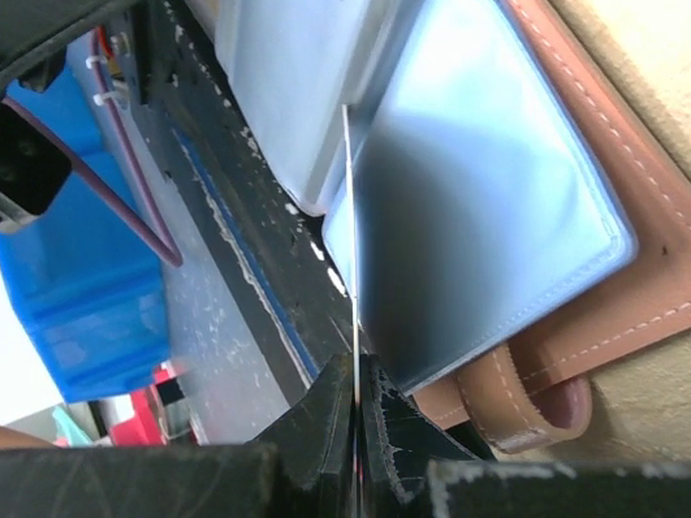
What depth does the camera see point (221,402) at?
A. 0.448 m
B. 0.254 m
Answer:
A.
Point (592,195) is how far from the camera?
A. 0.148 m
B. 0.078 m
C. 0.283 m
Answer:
B.
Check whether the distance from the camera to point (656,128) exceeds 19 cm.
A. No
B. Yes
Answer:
A.
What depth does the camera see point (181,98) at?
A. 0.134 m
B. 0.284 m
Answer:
B.
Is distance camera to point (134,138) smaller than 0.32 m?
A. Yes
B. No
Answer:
B.
